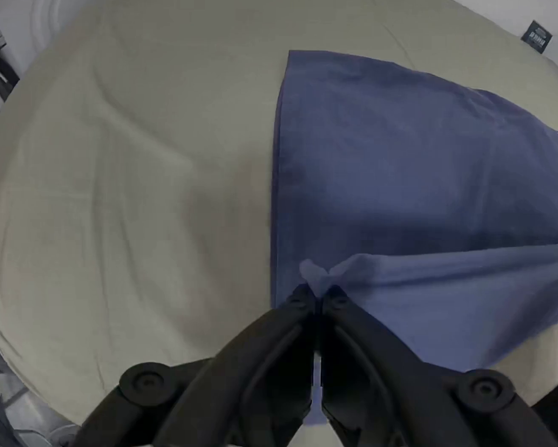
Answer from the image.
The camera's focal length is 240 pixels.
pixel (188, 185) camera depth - 206 millimetres
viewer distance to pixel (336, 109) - 228 millimetres
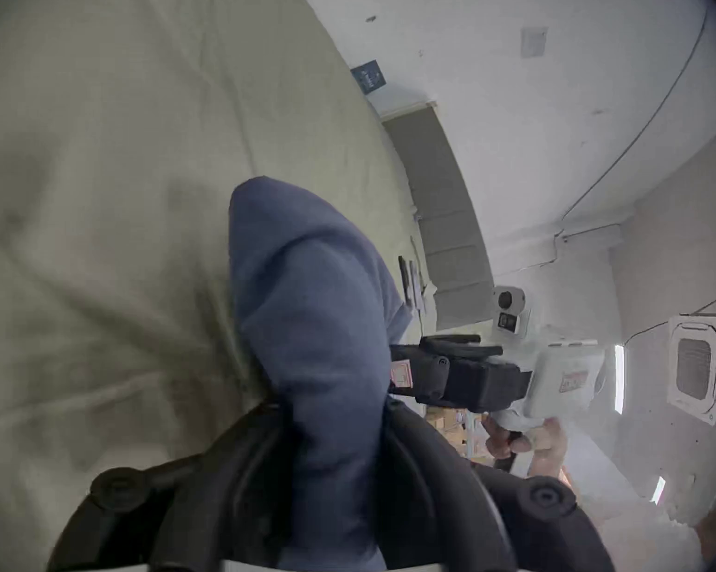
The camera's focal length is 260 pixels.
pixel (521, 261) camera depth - 3712 millimetres
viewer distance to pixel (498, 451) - 208 millimetres
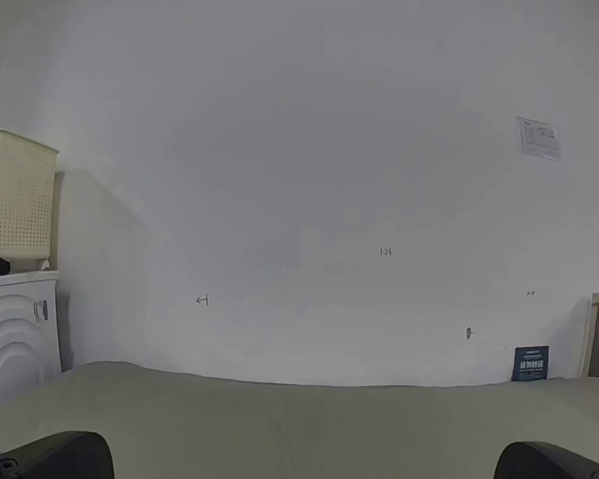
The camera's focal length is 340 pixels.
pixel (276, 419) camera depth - 785 millimetres
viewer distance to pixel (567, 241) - 1112 millimetres
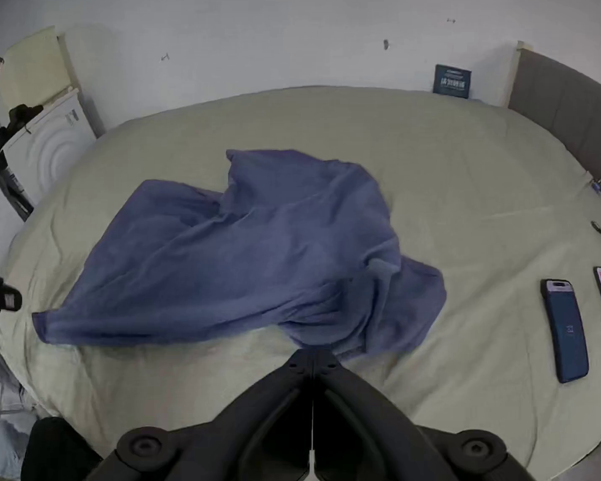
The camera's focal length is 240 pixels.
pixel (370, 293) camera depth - 237 millimetres
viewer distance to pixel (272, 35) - 738 millimetres
